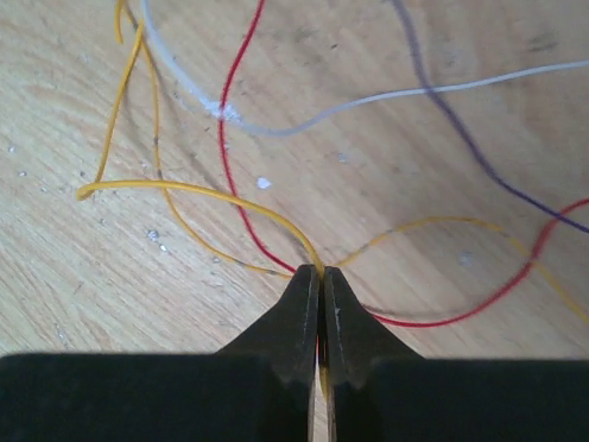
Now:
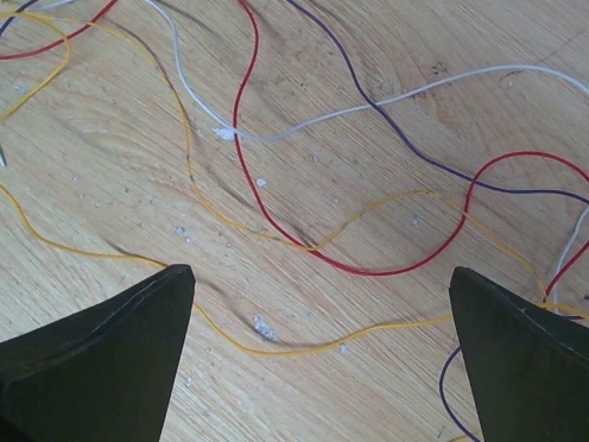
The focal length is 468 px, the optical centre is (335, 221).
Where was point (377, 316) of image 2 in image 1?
hidden
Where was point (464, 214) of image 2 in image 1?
[533, 257]
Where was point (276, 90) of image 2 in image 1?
[295, 51]
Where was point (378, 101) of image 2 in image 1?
[443, 85]
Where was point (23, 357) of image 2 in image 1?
on the gripper
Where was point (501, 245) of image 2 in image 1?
[573, 302]
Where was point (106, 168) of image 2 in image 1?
[53, 139]
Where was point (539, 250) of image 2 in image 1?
out of view
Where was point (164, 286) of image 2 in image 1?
on the gripper
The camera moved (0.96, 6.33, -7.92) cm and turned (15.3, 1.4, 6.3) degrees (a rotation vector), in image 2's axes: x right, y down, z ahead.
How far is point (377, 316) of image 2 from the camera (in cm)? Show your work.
Match in image 1: hidden, so can't triangulate
Depth ≈ 26.9 cm
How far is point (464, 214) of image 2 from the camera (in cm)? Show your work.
Match in image 1: (533, 257)
Lens distortion: small
With the camera's turn undone = (533, 257) rotated by (-15.3, -1.4, -6.3) degrees = (539, 364)
Shift in y = 364 - 214 = 150 px
Pixels from centre = 364 - 221 = 143 px
Depth = (focal length · move down - pixels from centre · move ahead) / shift = (468 · 6.33 - 143 · (-7.92)) / 150 = (2962.44 - (-1132.56)) / 150 = 4095 / 150 = 27.3 cm
